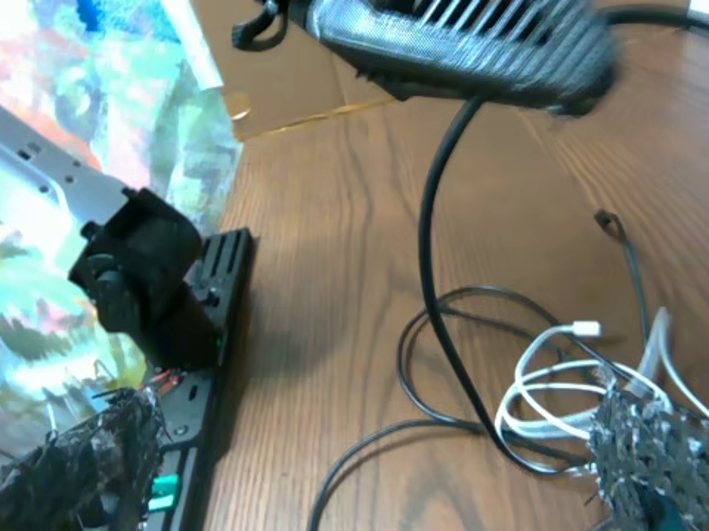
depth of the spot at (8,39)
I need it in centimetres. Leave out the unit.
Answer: 80.6
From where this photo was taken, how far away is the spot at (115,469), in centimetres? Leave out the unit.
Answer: 7.7
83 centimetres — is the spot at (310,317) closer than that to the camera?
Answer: Yes.
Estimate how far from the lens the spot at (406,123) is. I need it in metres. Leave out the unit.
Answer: 0.777
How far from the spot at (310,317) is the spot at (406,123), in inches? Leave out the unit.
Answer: 17.1
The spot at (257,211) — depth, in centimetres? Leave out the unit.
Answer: 67.0
